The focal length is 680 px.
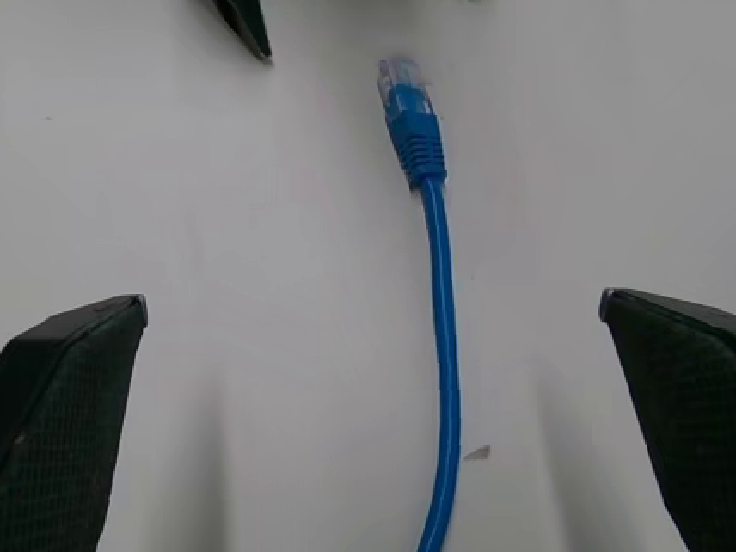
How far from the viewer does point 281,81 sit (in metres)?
0.20

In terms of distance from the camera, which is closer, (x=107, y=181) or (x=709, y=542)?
(x=709, y=542)

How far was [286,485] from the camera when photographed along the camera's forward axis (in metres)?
0.15

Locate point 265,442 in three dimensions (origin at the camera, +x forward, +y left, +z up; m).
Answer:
(0.153, 0.023, -0.037)

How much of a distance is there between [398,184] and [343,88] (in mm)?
37

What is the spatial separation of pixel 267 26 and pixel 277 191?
5.9 cm

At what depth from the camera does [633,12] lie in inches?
9.02

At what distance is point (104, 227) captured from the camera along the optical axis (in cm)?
17.4

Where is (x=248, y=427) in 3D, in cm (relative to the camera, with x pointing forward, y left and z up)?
(15.4, 2.7, -3.4)

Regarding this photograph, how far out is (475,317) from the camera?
6.63 inches

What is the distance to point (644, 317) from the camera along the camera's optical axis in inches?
3.72

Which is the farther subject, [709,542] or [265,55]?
[265,55]

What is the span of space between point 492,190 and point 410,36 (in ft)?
0.20

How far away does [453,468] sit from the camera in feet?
0.49

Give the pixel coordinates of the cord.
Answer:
(441, 355)

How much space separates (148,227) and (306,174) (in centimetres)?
4.5

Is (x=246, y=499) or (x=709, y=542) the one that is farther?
(x=246, y=499)

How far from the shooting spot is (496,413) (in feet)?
0.52
